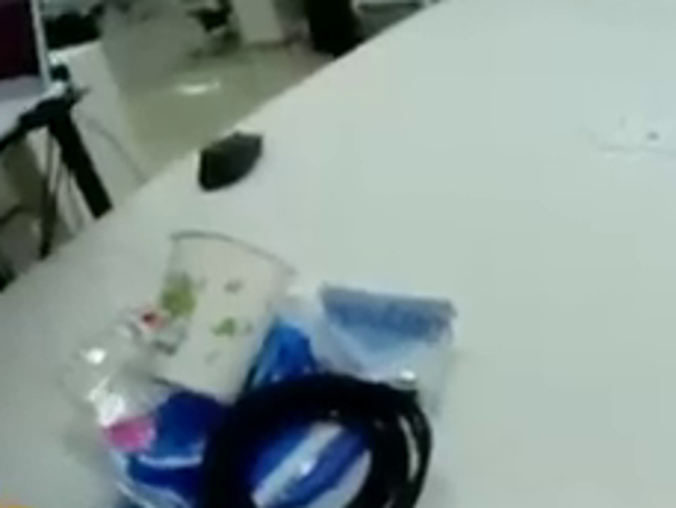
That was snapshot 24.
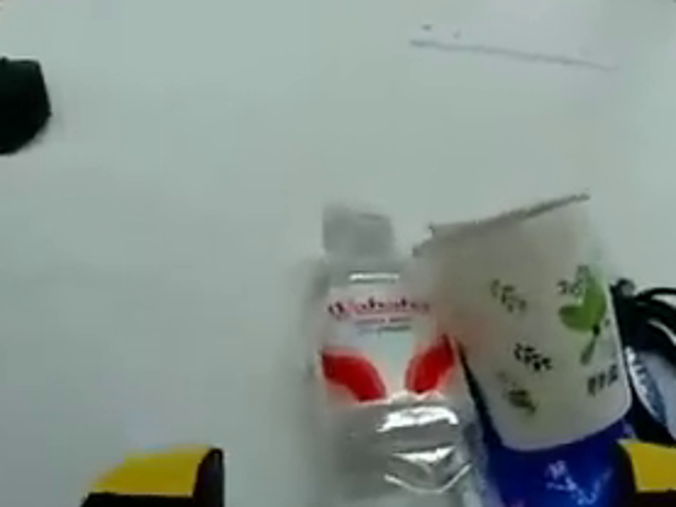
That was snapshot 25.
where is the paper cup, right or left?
right
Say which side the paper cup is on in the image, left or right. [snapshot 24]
left
